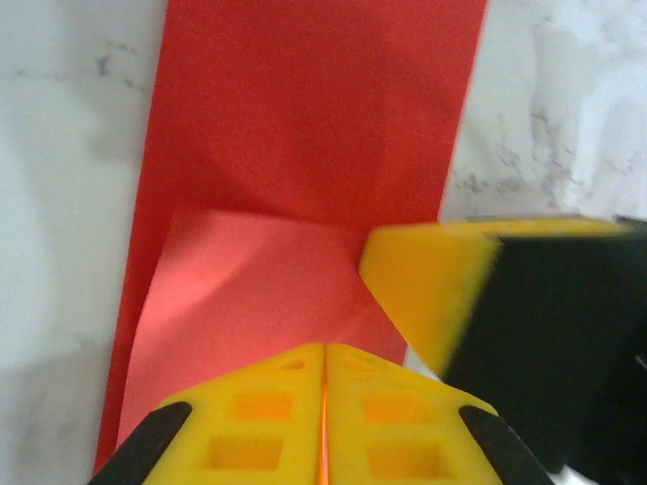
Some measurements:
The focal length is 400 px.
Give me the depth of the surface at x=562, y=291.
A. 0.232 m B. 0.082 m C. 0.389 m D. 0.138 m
B
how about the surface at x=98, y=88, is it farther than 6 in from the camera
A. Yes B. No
B
